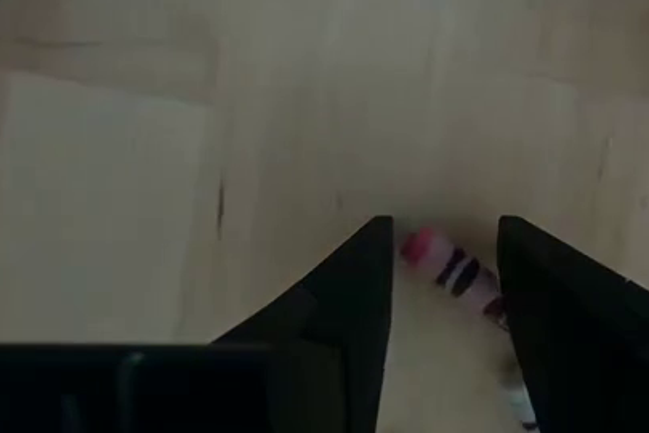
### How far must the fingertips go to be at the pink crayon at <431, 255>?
0.2 in

